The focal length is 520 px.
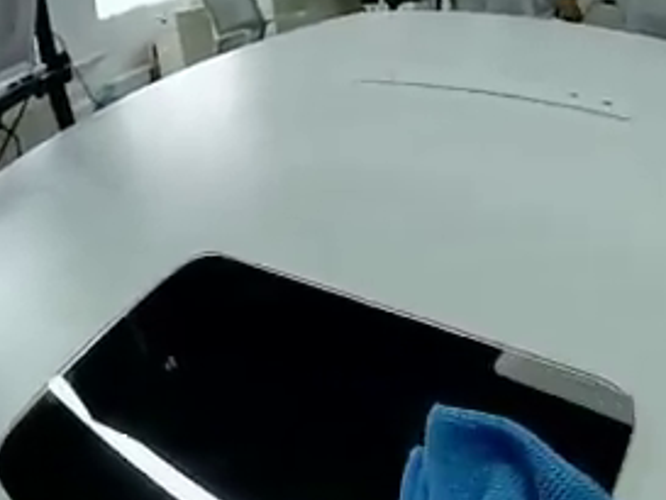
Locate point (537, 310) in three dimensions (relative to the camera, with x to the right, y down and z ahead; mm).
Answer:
(84, 24, 198)

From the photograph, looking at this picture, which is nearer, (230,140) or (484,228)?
(484,228)

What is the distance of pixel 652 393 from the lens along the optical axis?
150 mm

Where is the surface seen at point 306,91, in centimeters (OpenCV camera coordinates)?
(-3.6, -17.6, 55.2)

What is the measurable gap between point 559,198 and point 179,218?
240mm

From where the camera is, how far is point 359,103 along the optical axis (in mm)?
478

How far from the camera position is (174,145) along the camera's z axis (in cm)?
48.2

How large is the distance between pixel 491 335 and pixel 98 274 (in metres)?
0.236

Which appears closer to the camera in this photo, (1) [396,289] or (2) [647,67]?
(1) [396,289]

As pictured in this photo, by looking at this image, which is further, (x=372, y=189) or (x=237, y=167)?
(x=237, y=167)

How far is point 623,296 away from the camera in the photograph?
197 mm

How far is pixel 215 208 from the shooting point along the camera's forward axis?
13.15 inches

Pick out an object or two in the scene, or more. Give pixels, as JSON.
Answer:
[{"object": "mirror", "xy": [281, 445]}]

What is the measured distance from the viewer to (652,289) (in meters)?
0.198

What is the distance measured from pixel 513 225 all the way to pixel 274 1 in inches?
163.22

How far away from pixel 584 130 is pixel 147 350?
13.69 inches

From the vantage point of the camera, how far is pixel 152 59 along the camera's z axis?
4.731m

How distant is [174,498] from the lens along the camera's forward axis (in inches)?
5.89
